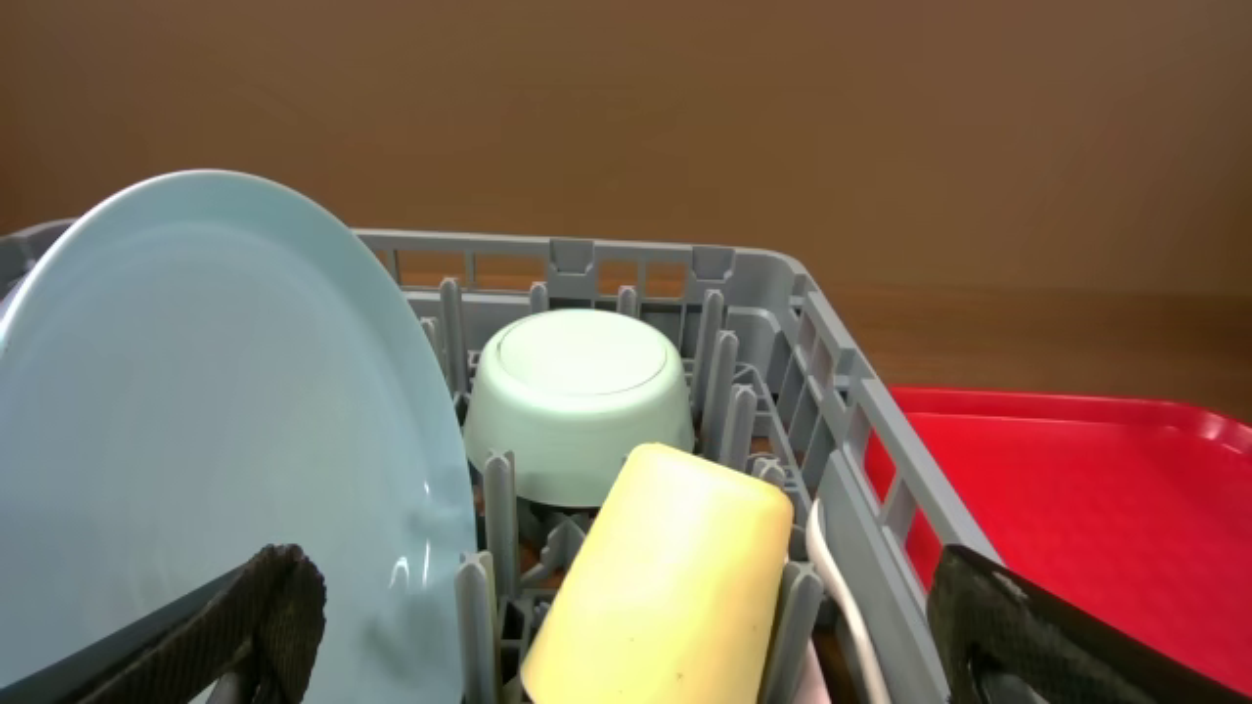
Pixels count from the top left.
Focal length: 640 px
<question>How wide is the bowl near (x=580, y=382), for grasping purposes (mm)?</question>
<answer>approx. 102 millimetres</answer>
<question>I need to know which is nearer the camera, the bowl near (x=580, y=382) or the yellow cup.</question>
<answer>the yellow cup</answer>
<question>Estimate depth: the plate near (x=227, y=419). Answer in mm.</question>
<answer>approx. 164 millimetres</answer>
